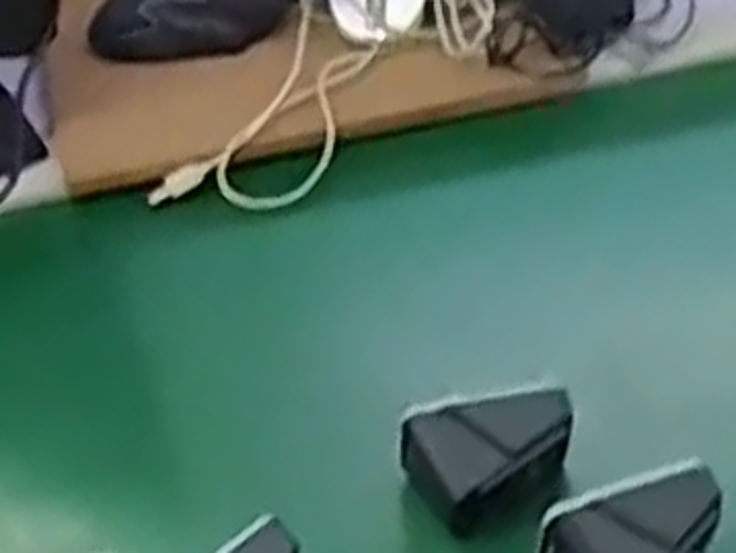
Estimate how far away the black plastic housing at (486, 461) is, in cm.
57.9
